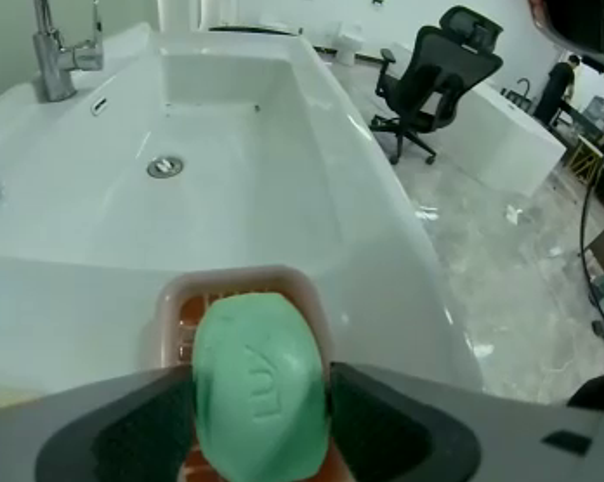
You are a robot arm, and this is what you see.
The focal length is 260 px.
**Order the point at [224, 349] and the point at [233, 151] by distance to the camera: which is closest?**
point at [224, 349]

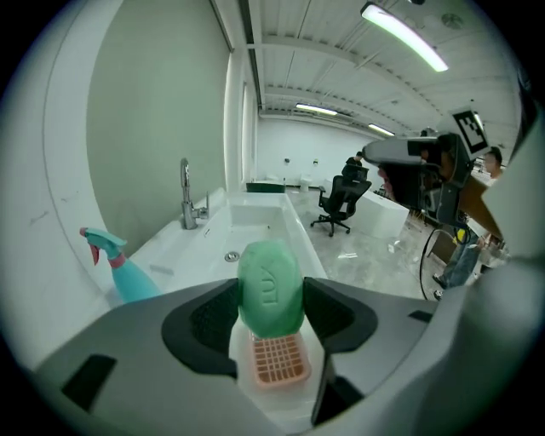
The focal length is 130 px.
**Order the point at [332, 108] and the point at [273, 219] by distance to the camera: which is closest?**
point at [273, 219]

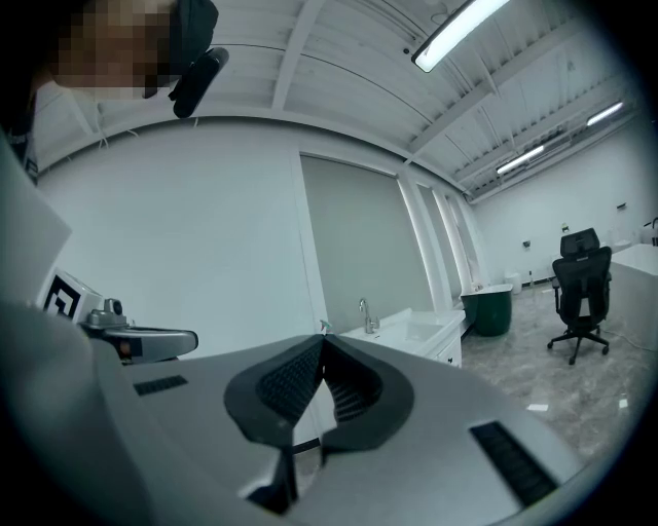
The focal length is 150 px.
**Order the point at [355, 167] and the sink cabinet at [426, 332] by distance to the camera: which is closest?**
sink cabinet at [426, 332]

